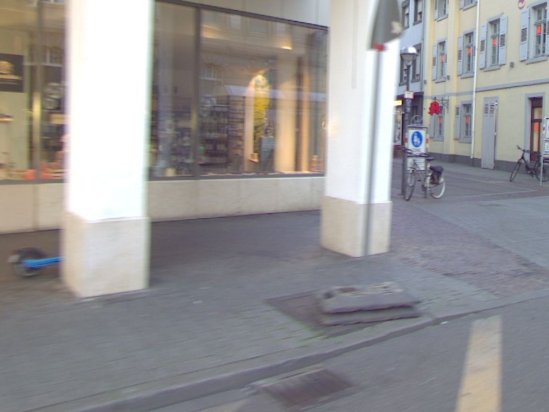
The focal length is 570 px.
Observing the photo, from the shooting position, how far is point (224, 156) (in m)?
15.9

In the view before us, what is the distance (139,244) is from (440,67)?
28.1 m

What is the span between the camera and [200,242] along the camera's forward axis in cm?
762

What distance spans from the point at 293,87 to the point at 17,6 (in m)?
5.10

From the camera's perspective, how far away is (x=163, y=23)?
9.56 meters

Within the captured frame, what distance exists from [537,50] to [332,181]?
18.1 metres

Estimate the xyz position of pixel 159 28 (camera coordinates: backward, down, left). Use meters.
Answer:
(-9.52, -2.80, 1.86)

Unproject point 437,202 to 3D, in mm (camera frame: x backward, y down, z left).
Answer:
(-12304, -65, -3616)

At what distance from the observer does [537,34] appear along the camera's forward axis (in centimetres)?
2119

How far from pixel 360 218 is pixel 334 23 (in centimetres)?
240

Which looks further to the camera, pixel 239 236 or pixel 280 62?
pixel 280 62

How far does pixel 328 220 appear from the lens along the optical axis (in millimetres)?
7330

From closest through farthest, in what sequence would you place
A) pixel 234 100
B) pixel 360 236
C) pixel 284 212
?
pixel 360 236, pixel 284 212, pixel 234 100

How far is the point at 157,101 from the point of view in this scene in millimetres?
15388

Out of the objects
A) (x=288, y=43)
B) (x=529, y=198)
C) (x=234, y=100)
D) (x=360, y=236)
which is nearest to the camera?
(x=360, y=236)

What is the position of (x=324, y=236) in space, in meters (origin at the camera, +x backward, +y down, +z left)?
(-7.39, 0.38, -0.65)

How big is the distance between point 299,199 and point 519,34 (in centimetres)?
1675

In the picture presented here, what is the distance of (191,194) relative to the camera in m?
9.41

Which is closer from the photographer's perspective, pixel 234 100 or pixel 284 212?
pixel 284 212

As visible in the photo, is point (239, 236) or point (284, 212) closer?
point (239, 236)

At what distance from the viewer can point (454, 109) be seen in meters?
29.0

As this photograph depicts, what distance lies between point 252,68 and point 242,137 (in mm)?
2012

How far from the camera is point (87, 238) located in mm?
5191
